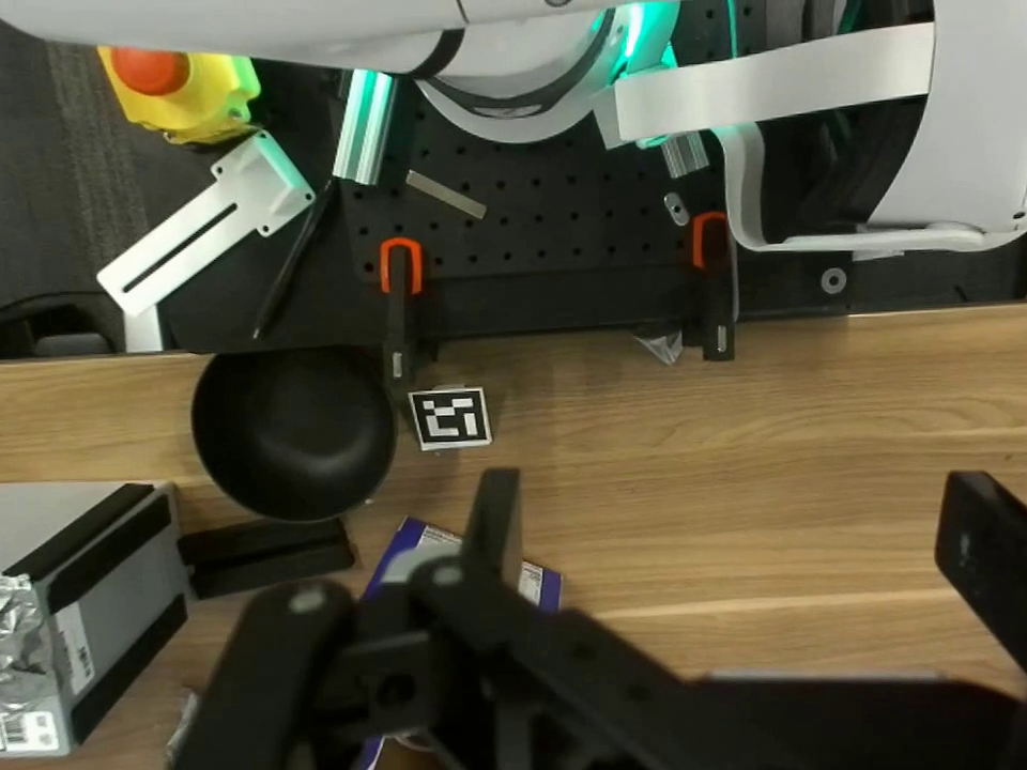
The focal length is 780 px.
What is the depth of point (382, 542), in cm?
76.9
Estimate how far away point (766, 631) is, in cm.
79.6
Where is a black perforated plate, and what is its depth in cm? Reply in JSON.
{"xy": [561, 214], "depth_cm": 58.1}
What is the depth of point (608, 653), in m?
0.091
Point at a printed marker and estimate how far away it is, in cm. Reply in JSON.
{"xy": [451, 418], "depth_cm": 71.8}
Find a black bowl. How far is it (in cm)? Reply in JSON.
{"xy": [294, 440], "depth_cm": 72.9}
